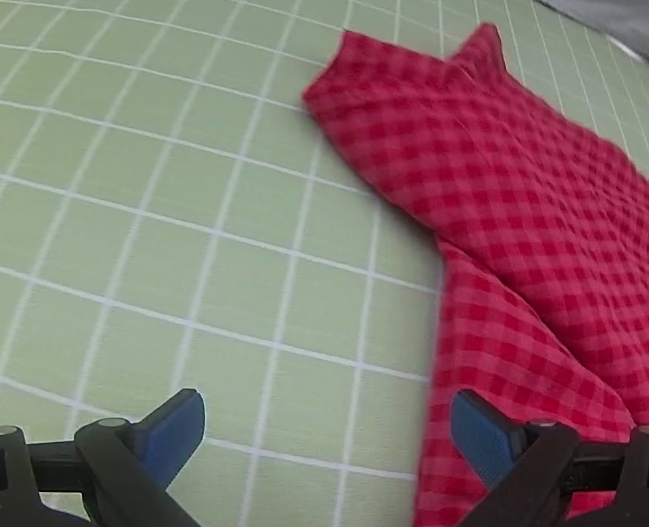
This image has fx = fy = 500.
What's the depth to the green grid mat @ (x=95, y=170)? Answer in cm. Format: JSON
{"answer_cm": 22.9}
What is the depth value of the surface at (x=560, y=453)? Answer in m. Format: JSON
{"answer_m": 0.083}
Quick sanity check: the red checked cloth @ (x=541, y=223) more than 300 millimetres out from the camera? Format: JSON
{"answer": false}
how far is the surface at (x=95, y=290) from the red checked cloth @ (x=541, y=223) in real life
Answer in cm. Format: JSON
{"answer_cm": 22.2}
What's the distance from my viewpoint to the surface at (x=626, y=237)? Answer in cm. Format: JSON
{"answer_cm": 31.4}
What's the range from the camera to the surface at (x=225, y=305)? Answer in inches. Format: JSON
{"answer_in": 8.6}
